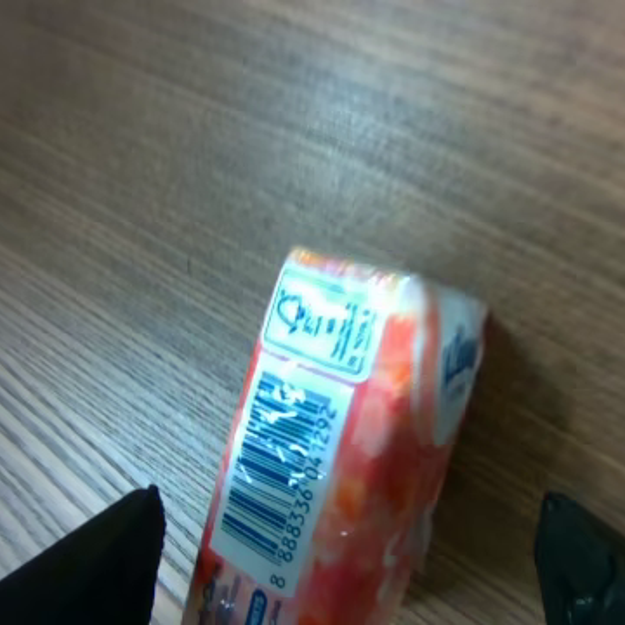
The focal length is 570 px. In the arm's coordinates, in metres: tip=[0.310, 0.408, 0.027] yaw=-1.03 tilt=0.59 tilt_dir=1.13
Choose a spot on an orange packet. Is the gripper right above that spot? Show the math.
Orange packet: at (341, 408)
Going straight down, the gripper lands at: (347, 517)
Error right in the picture ≈ 0.006 m
Error up in the picture ≈ 0.021 m
Picture right, in the arm's axes = (cos(yaw), sin(yaw)) = (cos(-1.03), sin(-1.03)) = (0.515, -0.857)
Picture up, in the arm's axes = (-sin(yaw), cos(yaw)) = (0.857, 0.515)
Move = error right × picture right + error up × picture up = 0.006 × (0.515, -0.857) + 0.021 × (0.857, 0.515) = (0.021, 0.006) m
New position = tip + move = (0.310, 0.408) + (0.021, 0.006) = (0.331, 0.414) m
Length of the move = √(0.021² + 0.006²) = 0.022 m
Lined up (within 0.02 m)? 0.022 ≥ 0.02, so no
